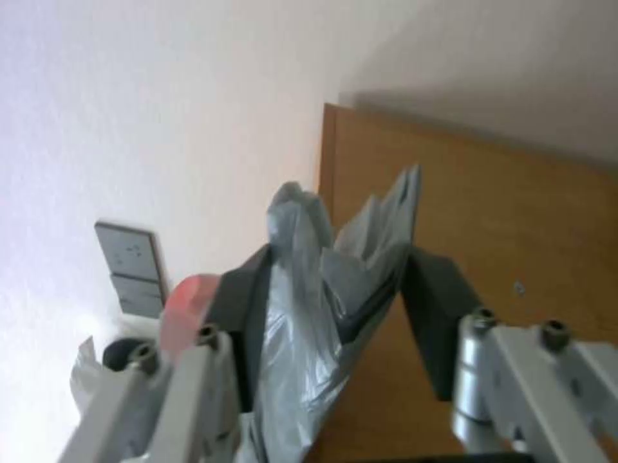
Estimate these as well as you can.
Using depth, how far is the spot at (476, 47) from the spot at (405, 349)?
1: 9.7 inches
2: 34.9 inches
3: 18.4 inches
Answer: 1
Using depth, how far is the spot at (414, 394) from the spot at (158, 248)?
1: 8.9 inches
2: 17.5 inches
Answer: 2
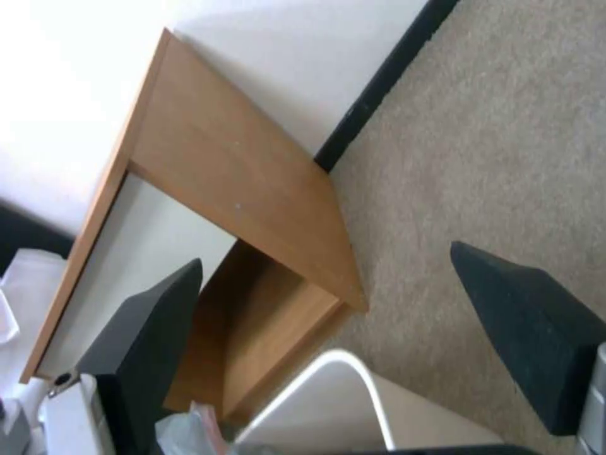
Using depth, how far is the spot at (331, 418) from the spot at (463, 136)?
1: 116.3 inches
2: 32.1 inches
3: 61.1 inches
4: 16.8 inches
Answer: 4
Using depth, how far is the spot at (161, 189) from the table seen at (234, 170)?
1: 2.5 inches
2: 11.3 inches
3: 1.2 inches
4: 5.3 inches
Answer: 4
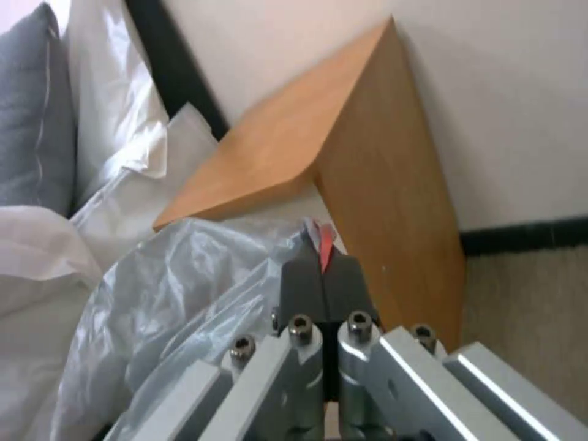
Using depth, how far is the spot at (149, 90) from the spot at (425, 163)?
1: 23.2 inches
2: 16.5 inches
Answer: 1
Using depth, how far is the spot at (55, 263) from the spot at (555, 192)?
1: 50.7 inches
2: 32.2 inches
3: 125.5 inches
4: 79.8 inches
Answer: 2
